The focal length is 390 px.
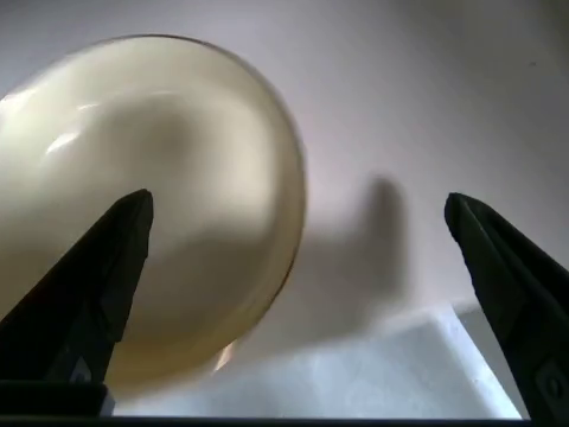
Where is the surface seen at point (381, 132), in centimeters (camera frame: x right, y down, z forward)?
(4.3, -3.6, 17.5)

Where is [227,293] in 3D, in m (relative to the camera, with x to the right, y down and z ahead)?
(-0.025, 0.034, 0.166)

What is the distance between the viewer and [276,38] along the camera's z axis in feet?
0.644

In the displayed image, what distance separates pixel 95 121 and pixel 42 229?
0.054m

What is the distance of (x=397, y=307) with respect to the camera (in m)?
0.154

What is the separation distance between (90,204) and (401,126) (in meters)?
0.144

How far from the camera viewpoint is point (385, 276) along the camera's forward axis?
15.8 cm

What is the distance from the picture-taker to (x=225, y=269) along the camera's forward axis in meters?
0.168

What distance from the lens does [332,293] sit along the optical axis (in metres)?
0.160

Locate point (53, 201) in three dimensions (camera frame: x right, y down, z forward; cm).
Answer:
(-10.4, -0.6, 17.2)

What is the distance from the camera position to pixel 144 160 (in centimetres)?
17.4

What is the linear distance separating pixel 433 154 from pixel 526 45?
0.218ft

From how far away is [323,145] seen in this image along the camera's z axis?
178mm

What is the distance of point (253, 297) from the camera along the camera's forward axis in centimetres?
16.5

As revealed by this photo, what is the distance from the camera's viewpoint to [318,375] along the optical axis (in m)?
0.151

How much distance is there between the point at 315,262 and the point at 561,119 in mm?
118

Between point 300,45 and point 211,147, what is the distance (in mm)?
71

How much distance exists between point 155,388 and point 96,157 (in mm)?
103
